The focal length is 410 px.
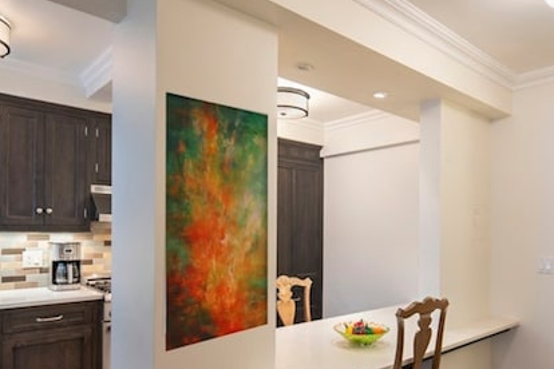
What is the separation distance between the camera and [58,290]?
3.50 m

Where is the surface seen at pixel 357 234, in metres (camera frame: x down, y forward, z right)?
(0.57, 4.57, 0.93)

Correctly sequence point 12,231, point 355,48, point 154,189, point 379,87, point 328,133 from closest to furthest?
point 154,189 → point 355,48 → point 379,87 → point 12,231 → point 328,133

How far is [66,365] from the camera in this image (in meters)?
3.23

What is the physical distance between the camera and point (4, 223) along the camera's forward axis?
3.37m

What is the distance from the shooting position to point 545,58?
281 cm

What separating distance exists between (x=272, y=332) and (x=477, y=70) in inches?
91.0

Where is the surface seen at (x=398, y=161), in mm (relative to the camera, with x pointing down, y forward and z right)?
(-237, 4184, 1261)

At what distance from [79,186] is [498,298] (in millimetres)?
3577

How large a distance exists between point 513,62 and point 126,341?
120 inches

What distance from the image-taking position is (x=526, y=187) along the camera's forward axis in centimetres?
303

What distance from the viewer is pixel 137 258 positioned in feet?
5.78

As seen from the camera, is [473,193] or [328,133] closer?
[473,193]

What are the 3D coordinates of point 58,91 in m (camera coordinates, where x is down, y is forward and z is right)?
(-0.72, 3.65, -1.71)

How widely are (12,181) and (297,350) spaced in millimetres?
2565

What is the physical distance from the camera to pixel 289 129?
4782 millimetres

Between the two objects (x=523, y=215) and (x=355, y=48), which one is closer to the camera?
(x=355, y=48)

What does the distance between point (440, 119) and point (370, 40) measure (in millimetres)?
1030

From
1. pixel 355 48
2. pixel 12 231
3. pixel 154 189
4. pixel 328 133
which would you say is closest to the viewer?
pixel 154 189

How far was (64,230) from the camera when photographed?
3625 mm

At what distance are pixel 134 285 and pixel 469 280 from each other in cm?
241

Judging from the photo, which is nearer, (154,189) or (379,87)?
(154,189)

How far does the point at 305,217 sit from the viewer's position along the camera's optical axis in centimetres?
493
